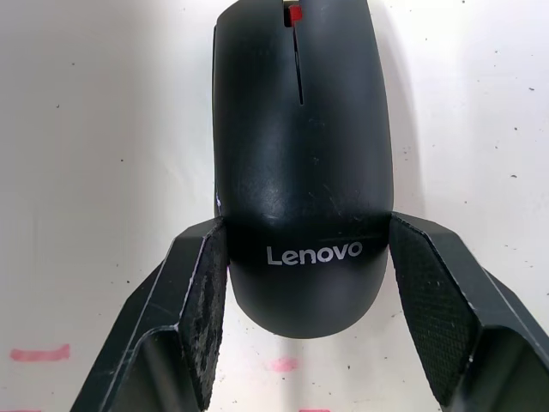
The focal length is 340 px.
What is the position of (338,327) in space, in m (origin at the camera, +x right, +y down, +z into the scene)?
(0.020, 0.037, 0.097)

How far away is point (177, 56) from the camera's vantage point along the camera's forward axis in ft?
0.44

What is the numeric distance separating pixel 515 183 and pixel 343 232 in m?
0.09

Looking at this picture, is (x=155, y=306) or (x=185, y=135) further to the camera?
(x=185, y=135)

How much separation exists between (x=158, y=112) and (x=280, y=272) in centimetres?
8.4

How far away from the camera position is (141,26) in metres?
0.14

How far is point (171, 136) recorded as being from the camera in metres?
0.13

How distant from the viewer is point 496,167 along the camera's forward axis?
12.9 cm

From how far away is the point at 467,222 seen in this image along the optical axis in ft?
0.42

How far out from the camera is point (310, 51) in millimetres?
97

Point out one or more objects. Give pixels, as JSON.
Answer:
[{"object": "red scroll wheel", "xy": [295, 11]}]

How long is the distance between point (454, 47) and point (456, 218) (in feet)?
0.23

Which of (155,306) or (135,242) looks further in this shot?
(135,242)

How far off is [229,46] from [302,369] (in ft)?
0.39

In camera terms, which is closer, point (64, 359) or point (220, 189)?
point (220, 189)

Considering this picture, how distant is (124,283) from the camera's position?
0.418 feet

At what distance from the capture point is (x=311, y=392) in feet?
0.41

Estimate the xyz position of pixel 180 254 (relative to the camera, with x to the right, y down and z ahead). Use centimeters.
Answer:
(-1.9, 1.1, 6.9)
